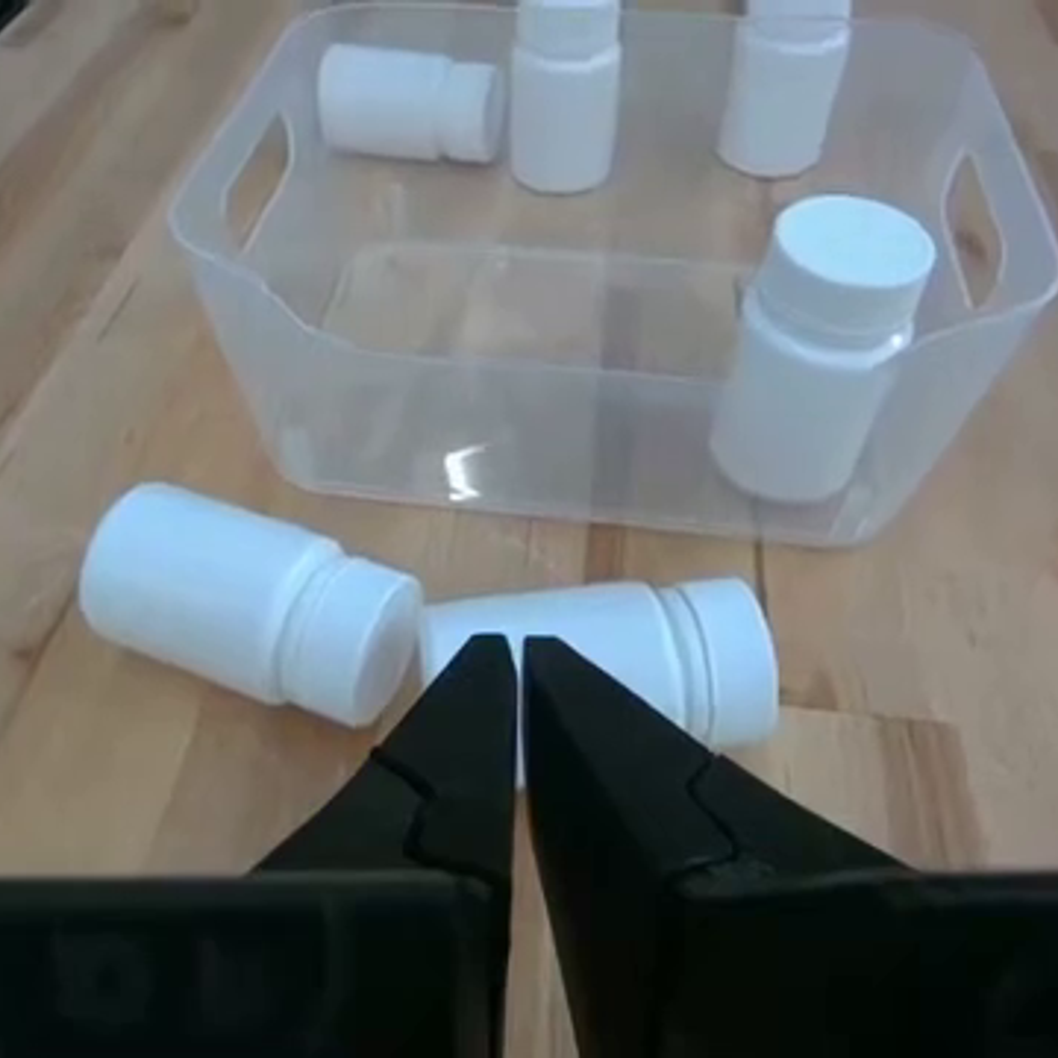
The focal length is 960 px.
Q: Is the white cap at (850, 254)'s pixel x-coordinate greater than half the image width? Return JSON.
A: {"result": "yes"}
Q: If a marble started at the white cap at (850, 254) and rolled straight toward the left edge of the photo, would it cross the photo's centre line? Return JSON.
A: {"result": "yes"}
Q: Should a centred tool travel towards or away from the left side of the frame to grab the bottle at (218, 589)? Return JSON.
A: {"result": "towards"}
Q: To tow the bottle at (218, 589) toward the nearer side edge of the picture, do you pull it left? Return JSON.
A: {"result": "yes"}
